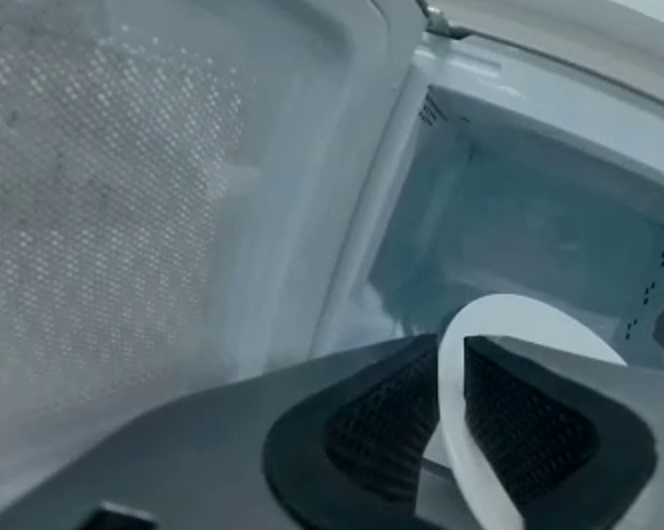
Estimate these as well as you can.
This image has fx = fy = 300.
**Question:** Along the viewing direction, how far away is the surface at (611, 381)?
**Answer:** It's roughly 5.8 centimetres from the lens.

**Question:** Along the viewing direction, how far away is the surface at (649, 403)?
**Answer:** It's roughly 4.5 centimetres from the lens.

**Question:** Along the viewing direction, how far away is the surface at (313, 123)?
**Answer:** It's roughly 10.2 centimetres from the lens.

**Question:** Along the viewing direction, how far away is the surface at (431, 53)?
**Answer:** It's roughly 11.8 centimetres from the lens.

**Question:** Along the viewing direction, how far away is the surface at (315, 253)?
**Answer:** It's roughly 14.3 centimetres from the lens.

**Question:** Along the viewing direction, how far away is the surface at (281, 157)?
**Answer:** It's roughly 10.2 centimetres from the lens.

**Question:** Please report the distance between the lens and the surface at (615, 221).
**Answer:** 25.8 centimetres from the camera.

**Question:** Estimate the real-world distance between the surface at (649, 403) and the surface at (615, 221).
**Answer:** My estimate is 35.0 centimetres.

